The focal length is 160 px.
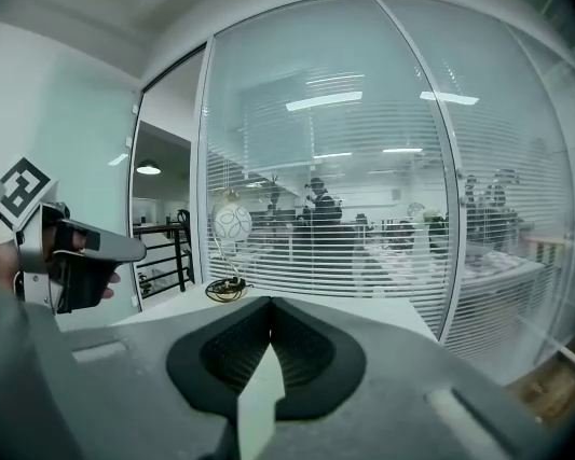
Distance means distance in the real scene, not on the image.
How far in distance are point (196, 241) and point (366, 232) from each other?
716 mm

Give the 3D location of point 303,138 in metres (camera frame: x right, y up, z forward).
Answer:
(0.065, 0.343, 0.559)

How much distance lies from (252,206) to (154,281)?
5.687 feet

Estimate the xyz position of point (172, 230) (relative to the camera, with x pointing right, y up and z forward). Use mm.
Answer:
(-1334, -17, 1635)

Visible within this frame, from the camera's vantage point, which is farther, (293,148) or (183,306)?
(293,148)

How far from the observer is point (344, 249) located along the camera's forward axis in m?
0.556

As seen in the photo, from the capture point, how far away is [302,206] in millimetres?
588

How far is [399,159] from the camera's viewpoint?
0.474 metres

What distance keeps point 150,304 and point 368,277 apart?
1.946 meters

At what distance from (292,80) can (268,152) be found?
13.61 inches

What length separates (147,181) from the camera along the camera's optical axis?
2.558 meters

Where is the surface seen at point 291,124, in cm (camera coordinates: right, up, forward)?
(2.2, 41.1, 56.3)

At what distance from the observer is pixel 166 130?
140.8 cm

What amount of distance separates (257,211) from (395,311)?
1.912ft

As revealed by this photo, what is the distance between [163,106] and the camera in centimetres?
126.5

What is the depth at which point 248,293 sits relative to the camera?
57.6 centimetres

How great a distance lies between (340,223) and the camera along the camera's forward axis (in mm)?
556

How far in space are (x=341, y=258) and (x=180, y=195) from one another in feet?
10.991

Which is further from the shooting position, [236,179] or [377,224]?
[236,179]

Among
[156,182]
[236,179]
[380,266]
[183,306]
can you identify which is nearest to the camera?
[183,306]

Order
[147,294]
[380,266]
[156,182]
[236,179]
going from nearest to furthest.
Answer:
[380,266]
[236,179]
[147,294]
[156,182]

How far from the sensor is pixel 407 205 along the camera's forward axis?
0.486 metres

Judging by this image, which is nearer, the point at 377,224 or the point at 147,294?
the point at 377,224
